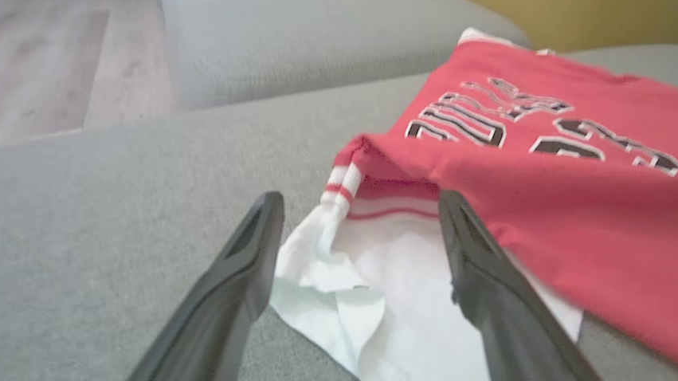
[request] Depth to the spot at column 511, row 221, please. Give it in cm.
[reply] 17.6
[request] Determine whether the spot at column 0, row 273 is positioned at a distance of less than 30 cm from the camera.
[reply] yep
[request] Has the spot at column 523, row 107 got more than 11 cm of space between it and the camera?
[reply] yep
